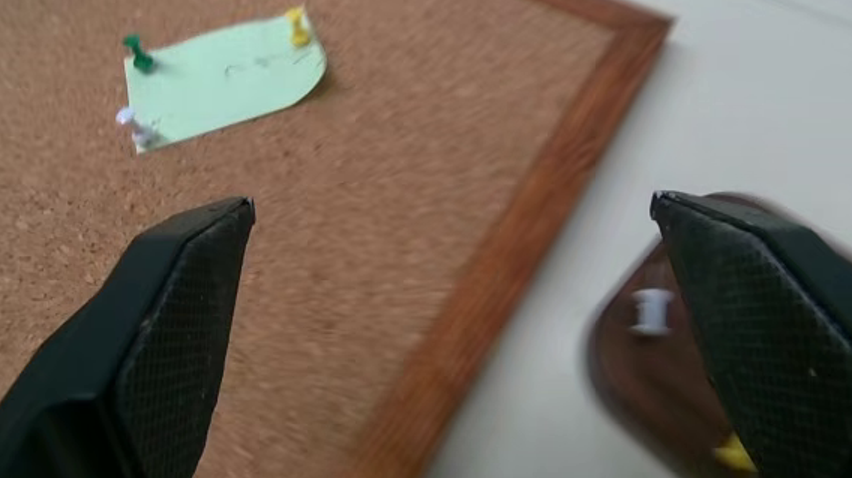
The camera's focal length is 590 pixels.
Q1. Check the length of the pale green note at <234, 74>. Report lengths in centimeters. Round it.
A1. 8 centimeters

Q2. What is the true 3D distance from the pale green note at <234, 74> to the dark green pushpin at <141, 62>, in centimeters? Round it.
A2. 4 centimeters

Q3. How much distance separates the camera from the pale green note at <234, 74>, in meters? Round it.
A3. 0.23 meters

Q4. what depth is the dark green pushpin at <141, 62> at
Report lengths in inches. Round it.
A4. 9 inches

